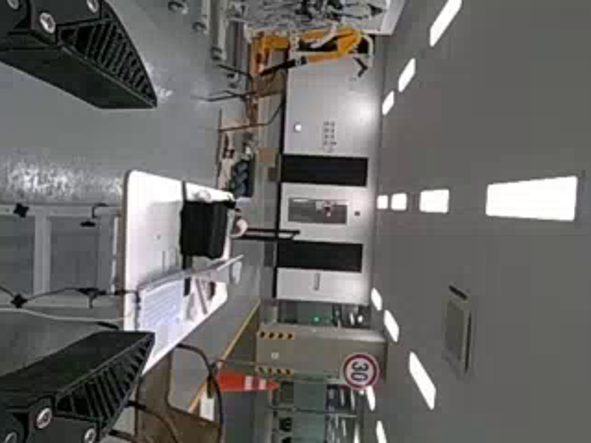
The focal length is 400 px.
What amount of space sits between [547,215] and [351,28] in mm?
4208

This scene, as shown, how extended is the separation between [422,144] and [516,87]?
9.519 feet

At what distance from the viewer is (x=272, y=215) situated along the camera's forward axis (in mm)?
9421

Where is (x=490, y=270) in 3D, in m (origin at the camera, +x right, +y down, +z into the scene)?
(1.705, 0.430, 3.462)

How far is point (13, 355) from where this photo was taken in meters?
1.63

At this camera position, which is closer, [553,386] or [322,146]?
[553,386]

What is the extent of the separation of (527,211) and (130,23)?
2.94 meters

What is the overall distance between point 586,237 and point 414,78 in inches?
205.12

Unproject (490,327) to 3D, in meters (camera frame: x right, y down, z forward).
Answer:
(1.675, 0.915, 3.398)

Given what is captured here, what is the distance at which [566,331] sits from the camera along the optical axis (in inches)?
92.71

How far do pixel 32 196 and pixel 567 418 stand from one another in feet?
9.99

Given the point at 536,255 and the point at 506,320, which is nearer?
the point at 536,255

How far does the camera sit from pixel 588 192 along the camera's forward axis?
7.292ft

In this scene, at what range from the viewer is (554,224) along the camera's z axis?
8.295 feet

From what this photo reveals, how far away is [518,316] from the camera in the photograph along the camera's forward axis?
9.642ft

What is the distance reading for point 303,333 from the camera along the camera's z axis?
815.5 centimetres

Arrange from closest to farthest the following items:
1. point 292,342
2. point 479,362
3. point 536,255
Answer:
point 536,255 < point 479,362 < point 292,342

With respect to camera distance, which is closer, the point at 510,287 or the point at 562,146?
the point at 562,146

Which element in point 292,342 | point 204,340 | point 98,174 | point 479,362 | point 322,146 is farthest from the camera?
point 322,146

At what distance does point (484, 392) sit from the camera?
3.41 m

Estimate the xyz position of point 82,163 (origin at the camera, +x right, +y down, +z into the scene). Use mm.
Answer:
(-1089, -297, 2045)

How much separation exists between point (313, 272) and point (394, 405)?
354.2cm

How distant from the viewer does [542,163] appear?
274.2 centimetres
